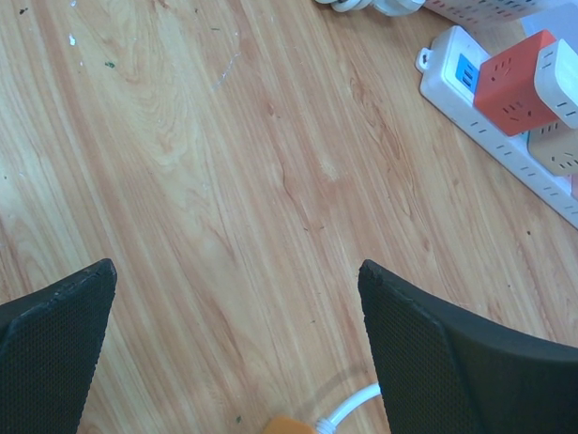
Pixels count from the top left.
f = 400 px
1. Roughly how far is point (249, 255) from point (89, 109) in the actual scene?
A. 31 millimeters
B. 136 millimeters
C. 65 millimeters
B
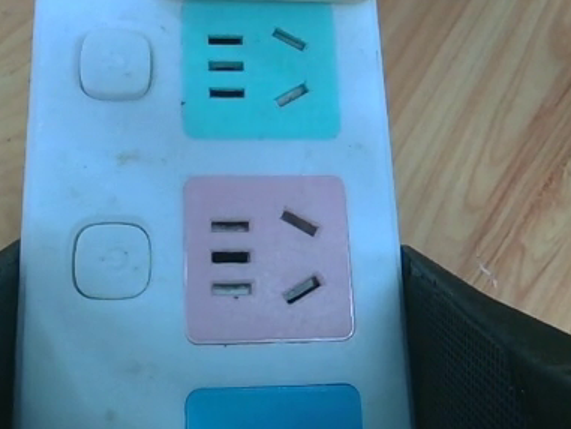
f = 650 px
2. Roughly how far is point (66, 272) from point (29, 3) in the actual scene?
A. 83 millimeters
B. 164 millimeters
A
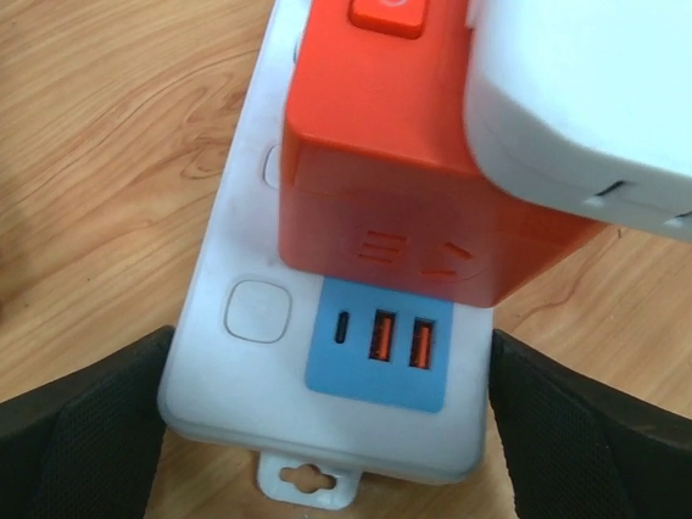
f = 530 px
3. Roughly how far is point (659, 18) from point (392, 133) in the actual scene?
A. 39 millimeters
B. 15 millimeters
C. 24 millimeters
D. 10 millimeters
A
